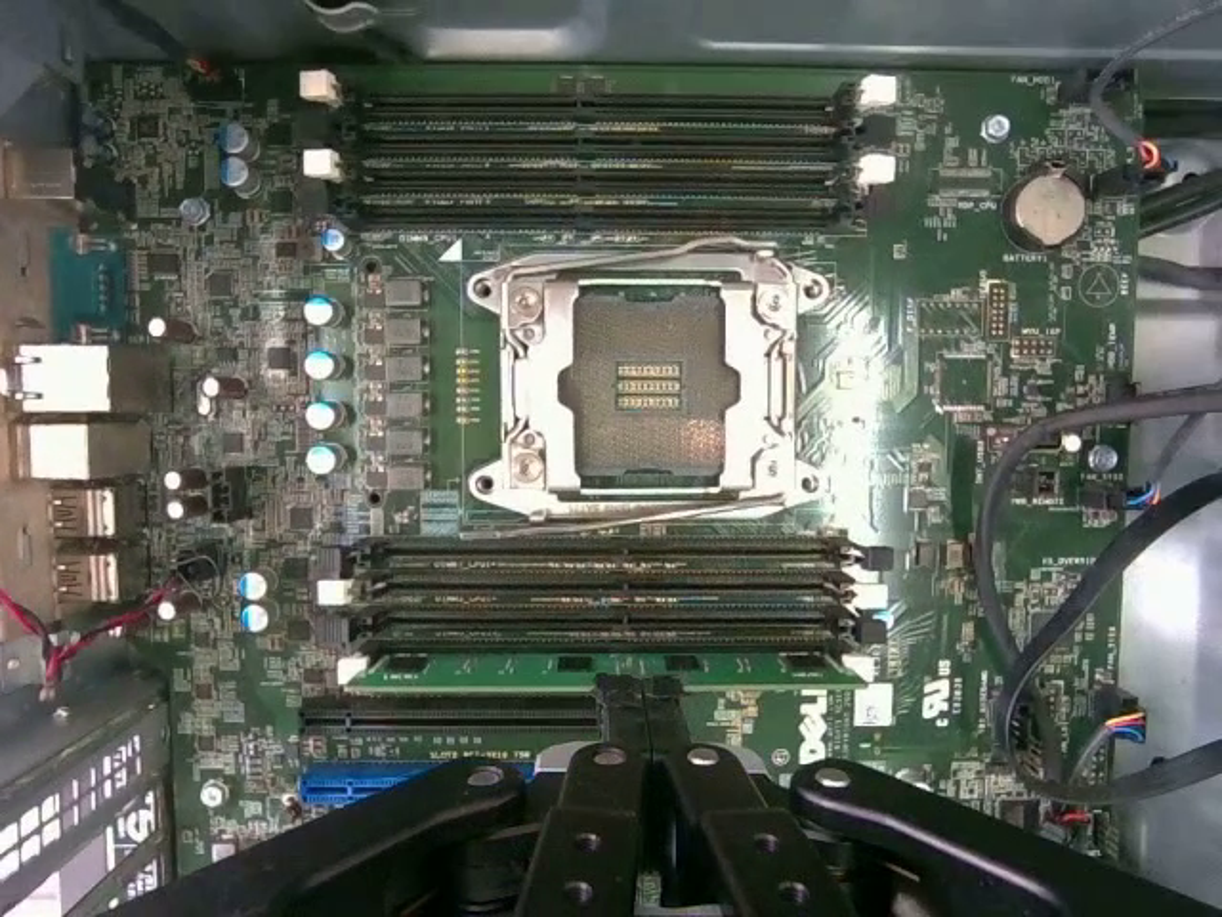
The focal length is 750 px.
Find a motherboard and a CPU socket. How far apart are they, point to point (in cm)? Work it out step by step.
Motherboard: at (493, 386), depth ≈ 21.6 cm
CPU socket: at (652, 381), depth ≈ 21.4 cm
Difference across the image ≈ 4.5 cm
Depth difference = 21.6 − 21.4 = 0.2 cm
Distance = √(difference across the image² + depth difference²) = √(4.5² + 0.2²) = 4.5 cm
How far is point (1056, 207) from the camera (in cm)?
21.1
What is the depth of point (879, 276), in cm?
21.6
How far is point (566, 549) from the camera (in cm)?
21.6
